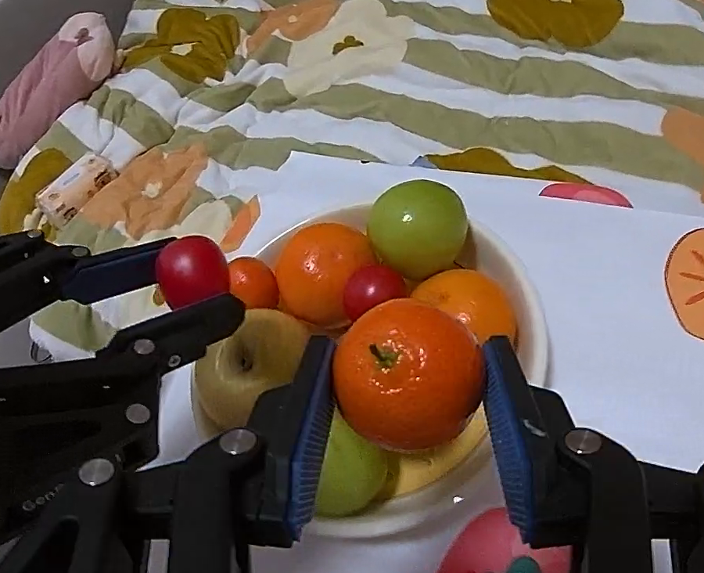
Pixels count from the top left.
What is the depth value of point (213, 244) (centimetres)? Just the number. Answer: 18.9
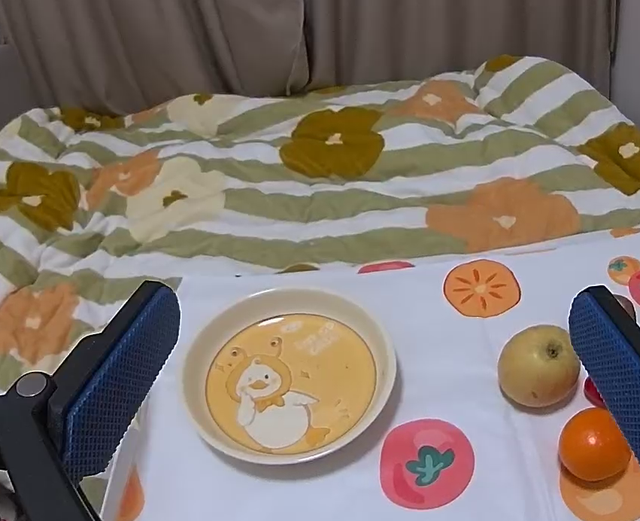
What is the depth value of point (185, 406) (centimetres)? Just the number. Answer: 38.4
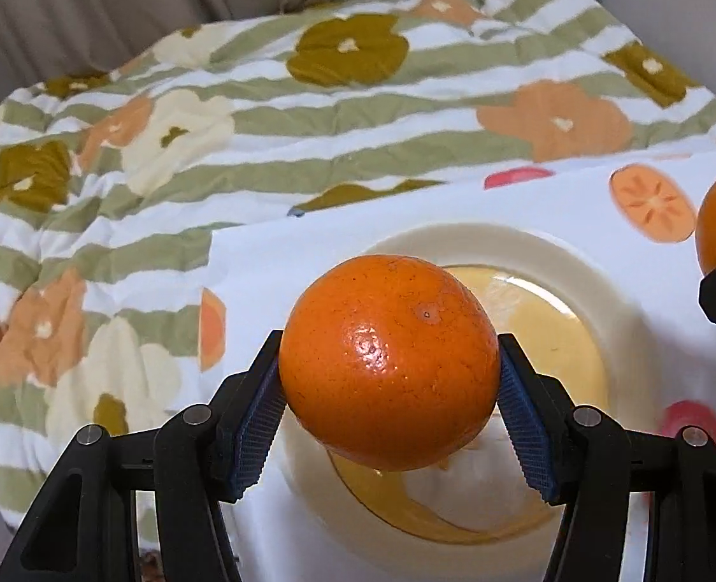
What is the depth value of point (404, 110) (centimetres)? Just the number. Answer: 60.7
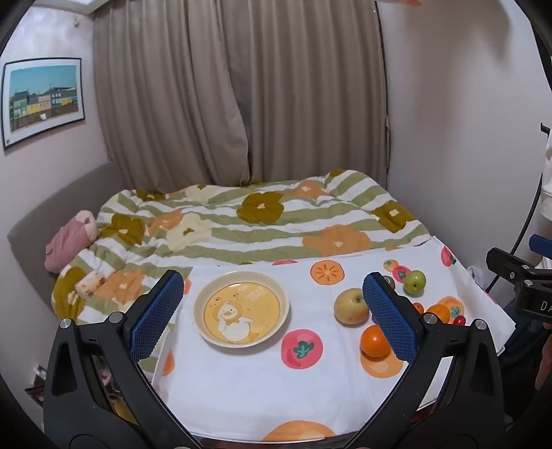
What is the depth value of point (245, 317) (centimetres)? Just the number. Answer: 38.7
